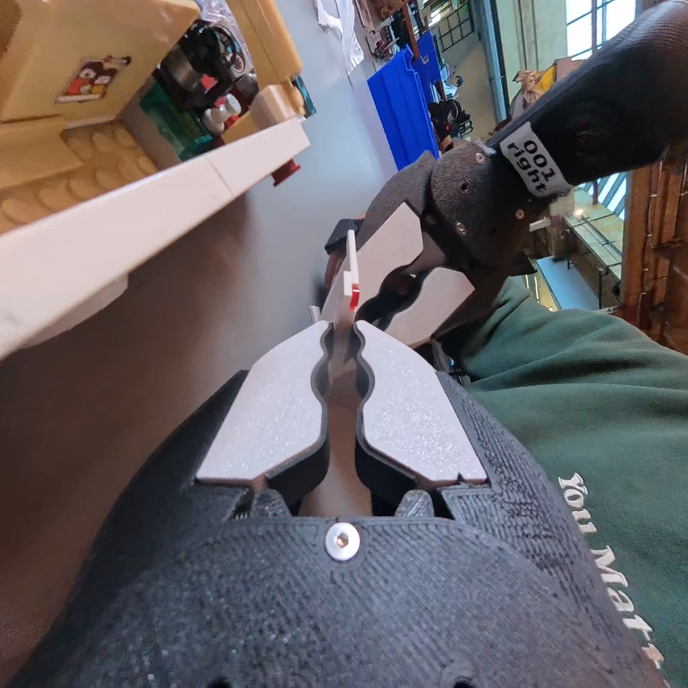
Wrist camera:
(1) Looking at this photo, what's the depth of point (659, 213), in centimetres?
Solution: Around 397.8 centimetres.
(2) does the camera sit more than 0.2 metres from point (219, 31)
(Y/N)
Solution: N.
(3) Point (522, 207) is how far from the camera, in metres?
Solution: Around 0.173 metres.
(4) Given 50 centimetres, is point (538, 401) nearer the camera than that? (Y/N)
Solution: Y.
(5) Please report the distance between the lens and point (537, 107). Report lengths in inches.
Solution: Around 5.1 inches.
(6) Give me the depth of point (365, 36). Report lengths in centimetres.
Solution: Around 75.0 centimetres.
